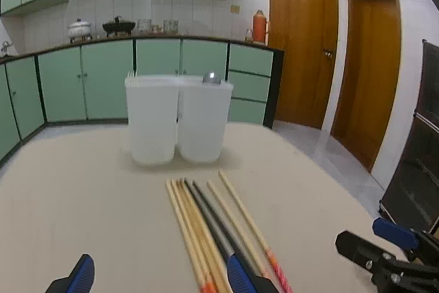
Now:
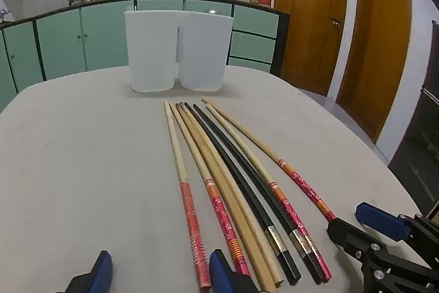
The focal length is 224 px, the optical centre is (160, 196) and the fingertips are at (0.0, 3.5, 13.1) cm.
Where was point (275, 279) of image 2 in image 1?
out of view
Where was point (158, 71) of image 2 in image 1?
[158, 143]
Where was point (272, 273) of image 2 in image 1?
out of view
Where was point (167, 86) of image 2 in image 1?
[167, 158]
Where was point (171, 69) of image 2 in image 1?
[171, 140]
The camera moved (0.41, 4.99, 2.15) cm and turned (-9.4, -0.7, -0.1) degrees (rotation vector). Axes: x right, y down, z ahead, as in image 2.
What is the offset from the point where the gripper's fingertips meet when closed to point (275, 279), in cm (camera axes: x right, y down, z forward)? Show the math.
Same point in image 1: out of view, so can't triangulate
Depth by eye: about 11.1 cm
Right of the camera: about 6.7 cm
Down from the camera: about 4.8 cm
From the fingertips = (right, down, depth) - fingertips = (6.7, 4.8, 11.1) - (0.0, 3.5, 13.1) = (6.7, 1.3, -2.0) cm
Between the fingers? no
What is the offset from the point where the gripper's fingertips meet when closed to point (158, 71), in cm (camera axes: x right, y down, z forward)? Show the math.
Same point in image 1: (158, 143)
Lens distortion: too large to triangulate
Depth by eye: about 27.8 cm
Right of the camera: about -0.3 cm
Down from the camera: about -17.6 cm
From the fingertips = (right, down, depth) - fingertips = (-0.3, -17.6, 27.8) - (0.0, 3.5, 13.1) = (-0.3, -21.1, 14.7) cm
Between the fingers? no
